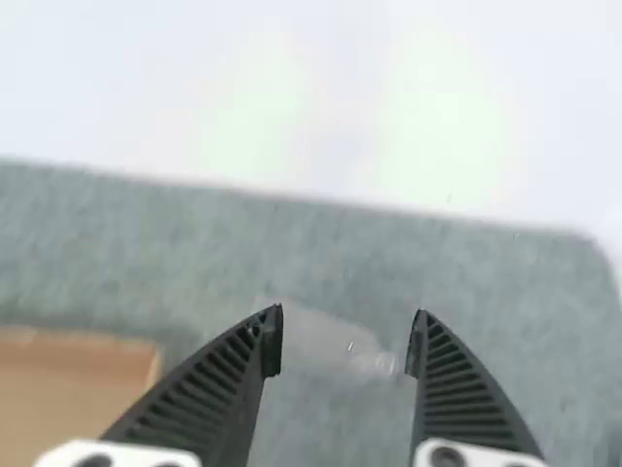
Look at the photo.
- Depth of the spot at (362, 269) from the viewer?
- ~0.404 m
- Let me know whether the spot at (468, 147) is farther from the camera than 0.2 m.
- yes
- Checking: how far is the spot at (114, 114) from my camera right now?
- ~0.415 m
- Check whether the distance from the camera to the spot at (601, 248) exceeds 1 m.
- no
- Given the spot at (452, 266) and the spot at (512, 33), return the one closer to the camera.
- the spot at (512, 33)
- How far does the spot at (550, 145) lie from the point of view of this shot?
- ~0.410 m
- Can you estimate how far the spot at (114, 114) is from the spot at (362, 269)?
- ~0.275 m
